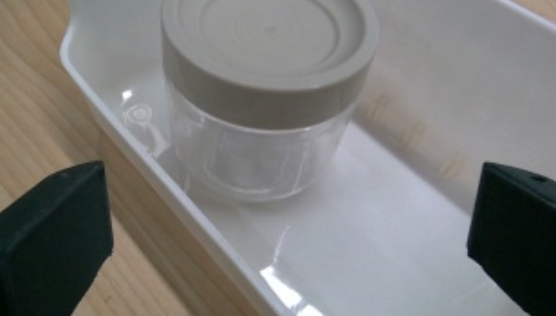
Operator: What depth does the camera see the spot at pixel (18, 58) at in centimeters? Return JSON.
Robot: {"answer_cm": 23.4}
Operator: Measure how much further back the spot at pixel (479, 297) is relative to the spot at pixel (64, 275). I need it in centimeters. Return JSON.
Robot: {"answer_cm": 11.5}
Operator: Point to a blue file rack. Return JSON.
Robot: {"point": null}
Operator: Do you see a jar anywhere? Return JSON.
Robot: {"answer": true}
